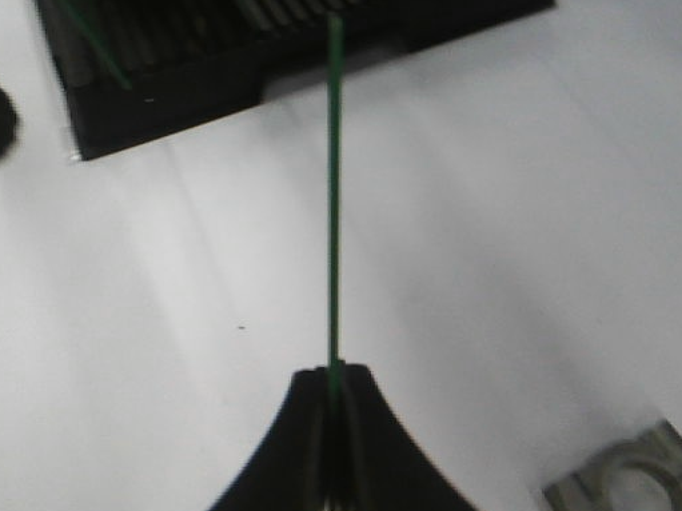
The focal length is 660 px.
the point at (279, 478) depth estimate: 80 millimetres
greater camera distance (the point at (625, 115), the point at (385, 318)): The point at (625, 115)
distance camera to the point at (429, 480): 79 millimetres
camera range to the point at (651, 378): 264 millimetres
